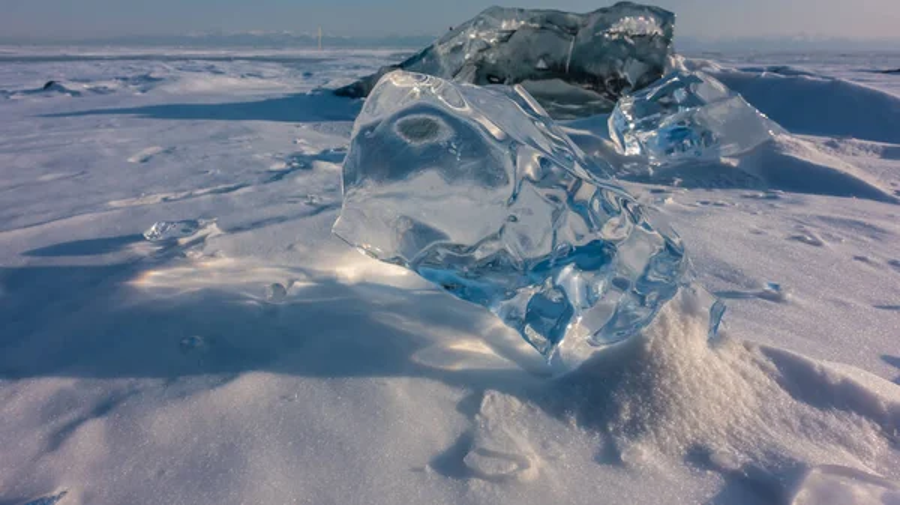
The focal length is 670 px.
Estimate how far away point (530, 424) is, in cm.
72.0
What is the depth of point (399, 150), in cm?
87.3
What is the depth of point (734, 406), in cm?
73.7
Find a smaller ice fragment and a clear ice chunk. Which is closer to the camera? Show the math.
Smaller ice fragment: pixel (687, 120), depth ≈ 196.7 cm
Clear ice chunk: pixel (503, 212), depth ≈ 84.8 cm
Depths: 84.8 < 196.7
Closer: clear ice chunk
